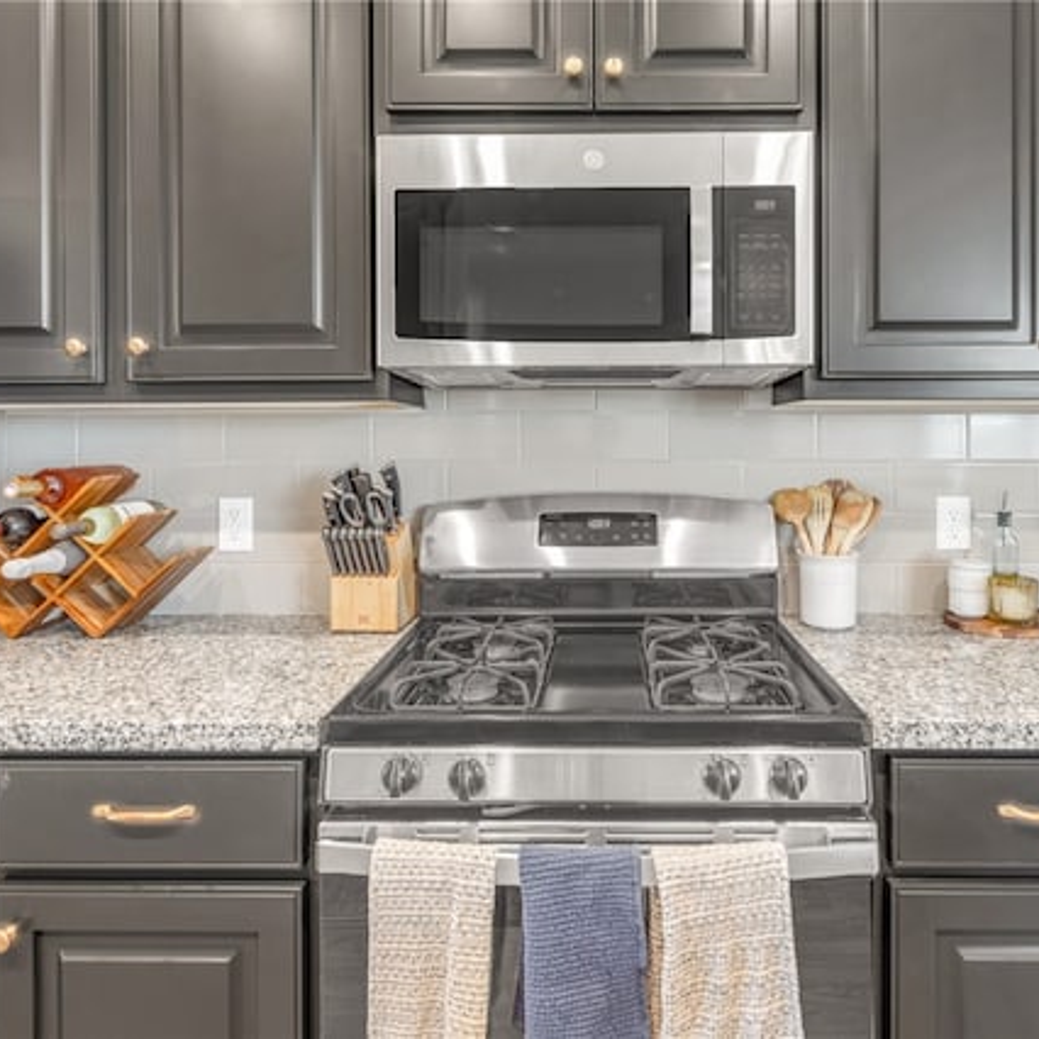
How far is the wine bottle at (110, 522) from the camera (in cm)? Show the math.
Edge pixels: (52, 536), (160, 505)
True size ≈ 22.9 cm
Size in the image = √((160 - 52)² + (536 - 505)²) = 112 px
Focal length ≈ 830 px
Depth = focal length · true size / size in the image = 830 · 22.9 / 112 = 169.7 cm
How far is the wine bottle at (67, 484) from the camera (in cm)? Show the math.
Edge pixels: (3, 489), (136, 480)
True size ≈ 27.4 cm
Size in the image = √((136 - 3)² + (489 - 480)²) = 133 px
Depth = focal length · true size / size in the image = 830 · 27.4 / 133 = 171.0 cm
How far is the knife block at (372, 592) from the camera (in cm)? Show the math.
Edge pixels: (399, 525), (399, 632)
True size ≈ 22.1 cm
Size in the image = 632 - 525 = 107 px
Depth = focal length · true size / size in the image = 830 · 22.1 / 107 = 171.4 cm
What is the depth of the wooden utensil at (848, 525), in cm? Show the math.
Edge pixels: (858, 488), (843, 555)
True size ≈ 14.9 cm
Size in the image = √((858 - 843)² + (555 - 488)²) = 69 px
Depth = focal length · true size / size in the image = 830 · 14.9 / 69 = 179.2 cm
